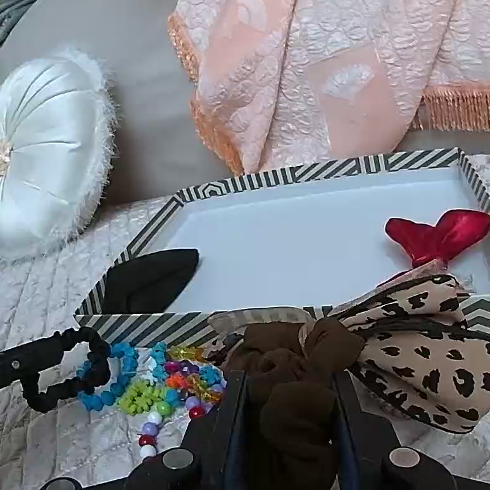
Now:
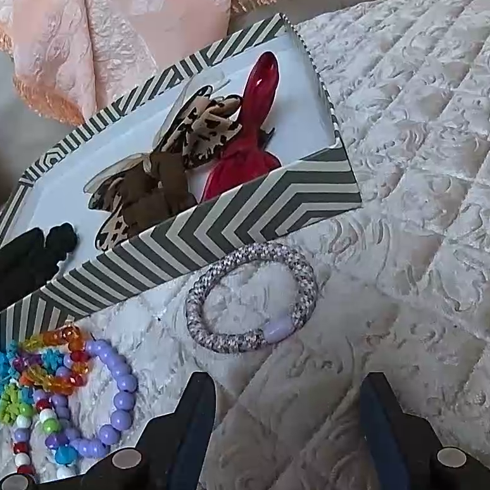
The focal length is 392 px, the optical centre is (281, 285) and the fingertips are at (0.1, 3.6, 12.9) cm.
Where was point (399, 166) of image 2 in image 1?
out of view
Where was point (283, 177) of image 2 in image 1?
[477, 302]
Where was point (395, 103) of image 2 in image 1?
out of view
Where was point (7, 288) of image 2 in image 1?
[157, 292]
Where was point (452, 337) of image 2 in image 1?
out of view
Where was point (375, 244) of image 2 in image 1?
out of view
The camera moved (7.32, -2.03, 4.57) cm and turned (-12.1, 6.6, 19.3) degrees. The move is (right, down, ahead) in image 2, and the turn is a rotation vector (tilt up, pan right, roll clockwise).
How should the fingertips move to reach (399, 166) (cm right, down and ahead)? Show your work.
Match in image 1: out of view, so can't triangulate
Estimated depth ≈ 17.6 cm
Right of the camera ≈ 5.7 cm
Down from the camera ≈ -5.7 cm
From the fingertips = (right, down, depth) - fingertips = (5.7, -5.7, 17.6) - (0.1, 3.6, 12.9) = (5.6, -9.3, 4.7) cm
Would the fingertips close on that exact spot? no
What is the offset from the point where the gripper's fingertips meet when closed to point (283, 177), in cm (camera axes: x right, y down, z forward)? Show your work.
Match in image 1: (477, 302)
Lens distortion: too large to triangulate
Estimated depth ≈ 15.2 cm
Right of the camera = (x - centre x) * depth / focal length = (283 - 281) * 15.2 / 392 = 0.1 cm
Down from the camera = (y - centre y) * depth / focal length = (177 - 285) * 15.2 / 392 = -4.2 cm
From the fingertips = (right, down, depth) - fingertips = (0.1, -4.2, 15.2) - (0.1, 3.6, 12.9) = (0.0, -7.8, 2.3) cm
Would the fingertips close on that exact spot? no
